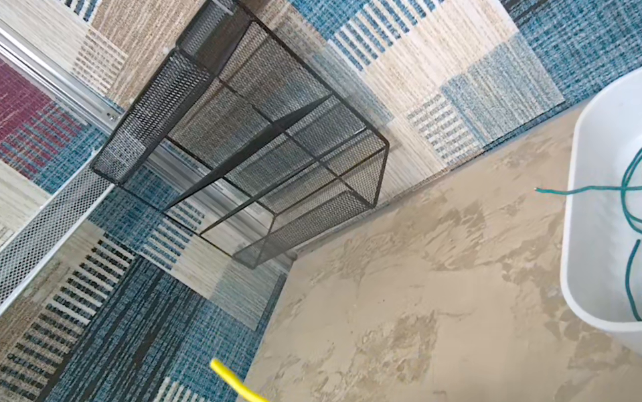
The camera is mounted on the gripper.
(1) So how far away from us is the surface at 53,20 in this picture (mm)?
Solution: 772
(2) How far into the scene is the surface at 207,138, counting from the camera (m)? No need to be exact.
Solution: 0.84
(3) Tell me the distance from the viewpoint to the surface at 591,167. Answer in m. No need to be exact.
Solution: 0.38
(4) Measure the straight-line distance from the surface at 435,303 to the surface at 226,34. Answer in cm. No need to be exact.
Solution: 42
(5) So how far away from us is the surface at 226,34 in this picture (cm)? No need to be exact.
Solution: 62
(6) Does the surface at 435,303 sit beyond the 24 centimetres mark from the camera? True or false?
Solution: true
